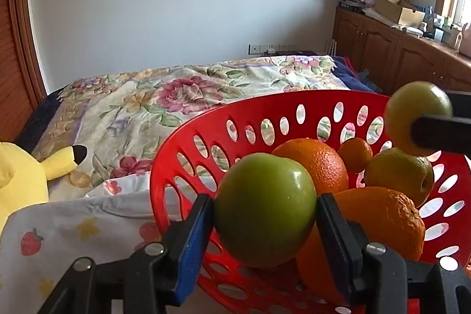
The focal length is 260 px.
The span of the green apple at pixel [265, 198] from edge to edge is 4.3 cm.
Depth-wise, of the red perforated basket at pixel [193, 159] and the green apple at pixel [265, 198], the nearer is the green apple.
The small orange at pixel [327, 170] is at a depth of 19.1 cm.
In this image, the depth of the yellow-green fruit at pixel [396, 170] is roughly 17.6 cm.
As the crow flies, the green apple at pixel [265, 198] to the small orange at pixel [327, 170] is 10.4 cm.
